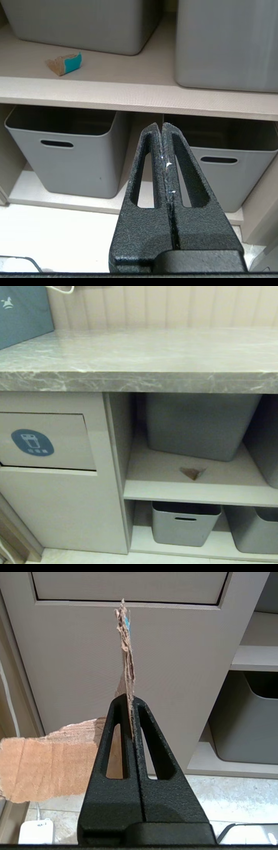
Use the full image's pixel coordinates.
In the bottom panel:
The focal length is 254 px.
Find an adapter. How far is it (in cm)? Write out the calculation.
Pixel: (38, 831)
Edges: (22, 823), (53, 823)
Apparent span = 53 - 22 = 31 px
True span ≈ 8.1 cm
Depth = focal length * true span / apparent span = 254 * 8.1 / 31 = 66.4 cm
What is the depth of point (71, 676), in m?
0.529
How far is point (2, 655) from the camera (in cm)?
43.7
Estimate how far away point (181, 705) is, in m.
0.570
